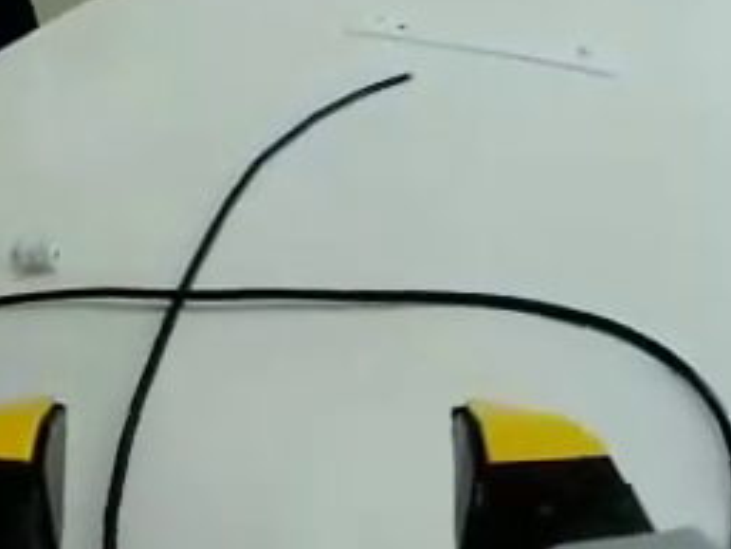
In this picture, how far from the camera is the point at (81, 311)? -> 34.9 cm
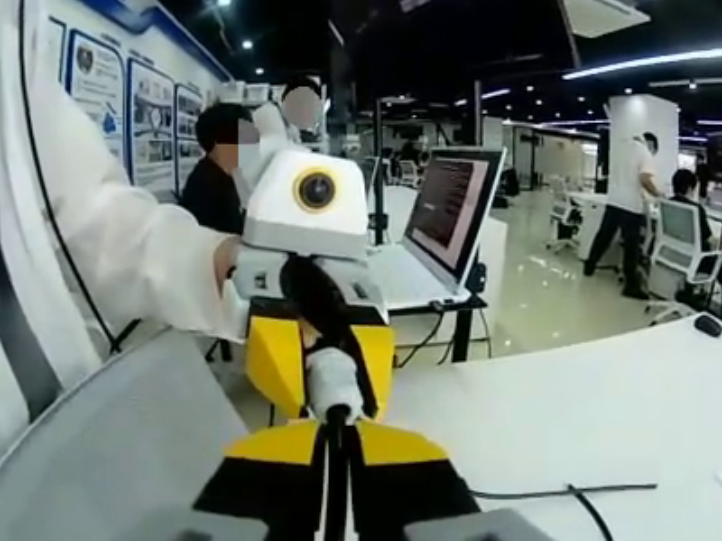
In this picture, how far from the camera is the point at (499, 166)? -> 53.7 cm
